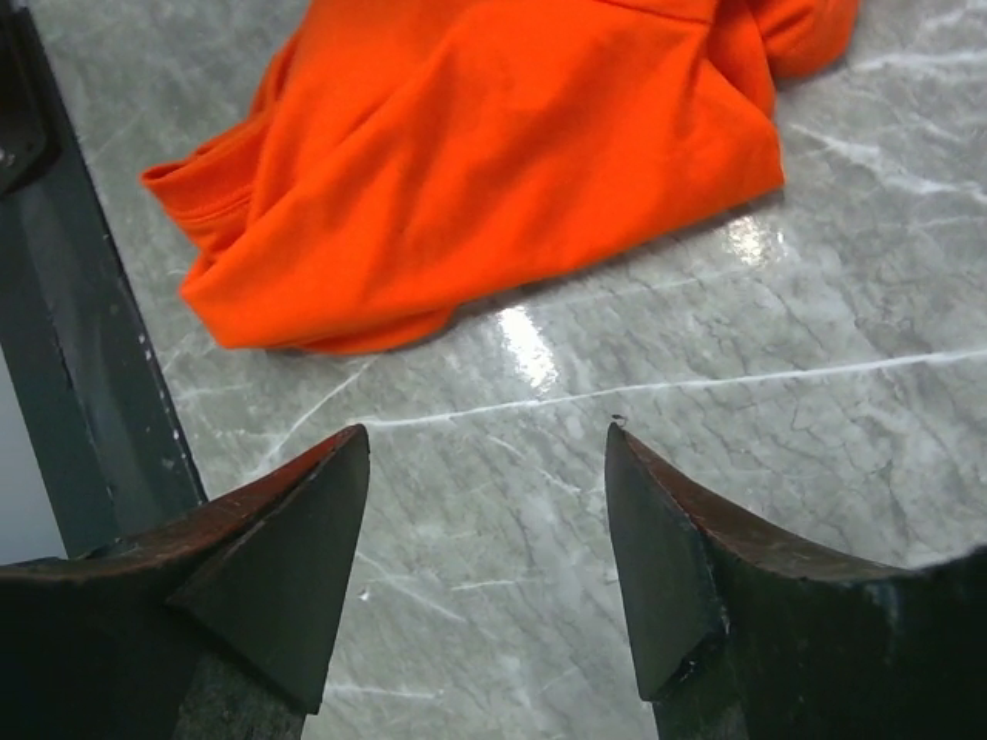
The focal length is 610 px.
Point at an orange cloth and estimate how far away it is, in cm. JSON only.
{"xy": [434, 154], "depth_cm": 22.9}
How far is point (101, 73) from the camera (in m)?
0.382
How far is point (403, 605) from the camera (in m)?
0.282
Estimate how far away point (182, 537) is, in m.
0.081
